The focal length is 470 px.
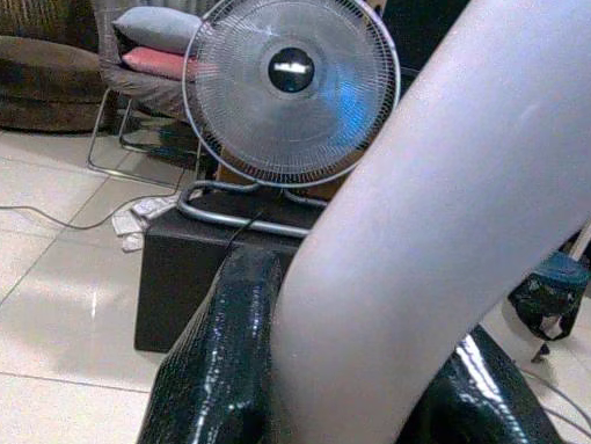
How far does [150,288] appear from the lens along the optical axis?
89.6 cm

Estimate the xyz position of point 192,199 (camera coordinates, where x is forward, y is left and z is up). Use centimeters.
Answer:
(98.8, 21.8, 4.7)

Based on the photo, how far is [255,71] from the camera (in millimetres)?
908

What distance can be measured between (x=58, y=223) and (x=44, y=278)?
0.27m

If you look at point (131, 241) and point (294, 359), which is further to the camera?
point (131, 241)

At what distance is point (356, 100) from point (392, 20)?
286 millimetres

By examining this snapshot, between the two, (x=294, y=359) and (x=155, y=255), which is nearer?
(x=294, y=359)

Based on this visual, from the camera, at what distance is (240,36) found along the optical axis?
3.001ft

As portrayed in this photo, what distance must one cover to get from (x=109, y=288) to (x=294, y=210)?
479 mm

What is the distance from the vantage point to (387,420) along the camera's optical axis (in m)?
0.06

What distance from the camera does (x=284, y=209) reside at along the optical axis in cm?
104.0

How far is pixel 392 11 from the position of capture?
3.486 ft

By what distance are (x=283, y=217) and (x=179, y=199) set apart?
0.22m

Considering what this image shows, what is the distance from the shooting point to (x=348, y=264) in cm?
5.8

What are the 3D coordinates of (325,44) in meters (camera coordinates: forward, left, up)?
(0.924, -0.057, 0.347)

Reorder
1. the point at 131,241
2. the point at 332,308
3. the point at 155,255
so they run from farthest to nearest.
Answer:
1. the point at 131,241
2. the point at 155,255
3. the point at 332,308

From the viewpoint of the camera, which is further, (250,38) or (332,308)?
(250,38)

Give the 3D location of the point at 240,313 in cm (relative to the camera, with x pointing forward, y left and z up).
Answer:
(6.3, 0.8, -1.2)

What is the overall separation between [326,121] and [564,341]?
983mm

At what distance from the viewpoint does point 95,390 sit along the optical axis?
2.747 ft

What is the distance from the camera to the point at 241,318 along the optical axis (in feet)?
0.20

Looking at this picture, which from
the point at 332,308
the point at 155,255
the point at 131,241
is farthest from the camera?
the point at 131,241

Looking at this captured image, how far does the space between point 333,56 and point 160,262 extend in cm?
52.0
